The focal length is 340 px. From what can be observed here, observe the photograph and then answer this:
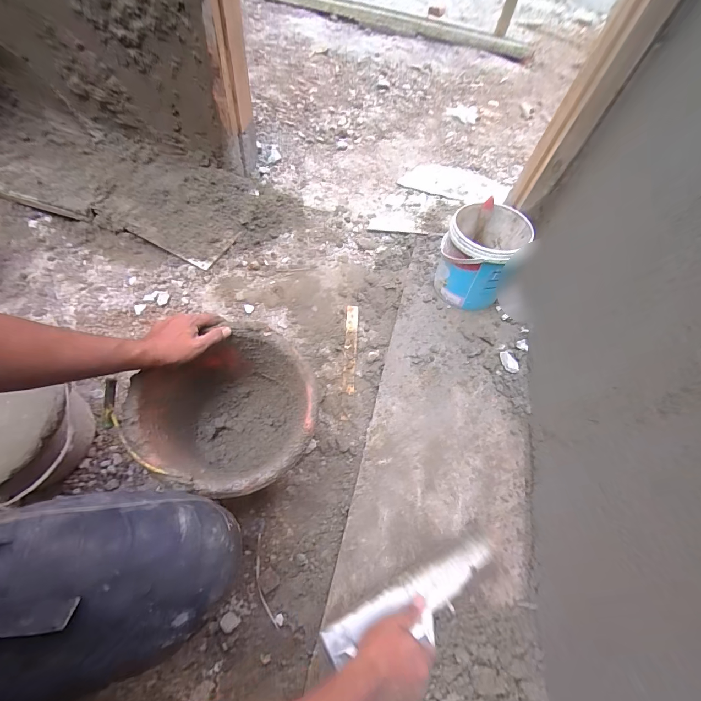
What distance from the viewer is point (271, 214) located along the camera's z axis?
992 mm

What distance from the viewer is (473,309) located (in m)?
0.858

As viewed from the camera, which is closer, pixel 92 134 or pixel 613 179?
pixel 613 179

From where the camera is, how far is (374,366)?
0.788 meters

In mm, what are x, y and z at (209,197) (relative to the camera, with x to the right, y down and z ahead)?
(-403, -437, 964)

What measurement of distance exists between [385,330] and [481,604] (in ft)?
1.864

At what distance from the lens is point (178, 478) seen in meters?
0.471

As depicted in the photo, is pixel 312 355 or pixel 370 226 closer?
pixel 312 355

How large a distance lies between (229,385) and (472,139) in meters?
1.381

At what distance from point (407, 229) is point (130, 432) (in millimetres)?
880

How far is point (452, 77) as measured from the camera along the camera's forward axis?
68.21 inches

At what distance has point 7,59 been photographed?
90.6 cm

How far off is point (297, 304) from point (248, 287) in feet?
0.460

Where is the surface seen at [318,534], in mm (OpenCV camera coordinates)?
(-57, 332, 606)

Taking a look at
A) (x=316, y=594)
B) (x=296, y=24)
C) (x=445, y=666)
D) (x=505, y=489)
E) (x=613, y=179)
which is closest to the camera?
(x=445, y=666)

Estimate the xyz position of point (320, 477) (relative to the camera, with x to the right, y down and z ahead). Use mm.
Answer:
(-59, 250, 663)

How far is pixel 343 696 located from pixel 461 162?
1485 millimetres

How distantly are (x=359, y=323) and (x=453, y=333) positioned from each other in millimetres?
234

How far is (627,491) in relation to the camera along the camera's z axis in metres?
0.431

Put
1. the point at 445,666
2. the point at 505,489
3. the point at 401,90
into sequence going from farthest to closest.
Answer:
the point at 401,90
the point at 505,489
the point at 445,666

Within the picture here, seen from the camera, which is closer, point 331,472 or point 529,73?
point 331,472

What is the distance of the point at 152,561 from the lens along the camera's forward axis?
337mm

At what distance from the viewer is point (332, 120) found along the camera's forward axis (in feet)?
4.350
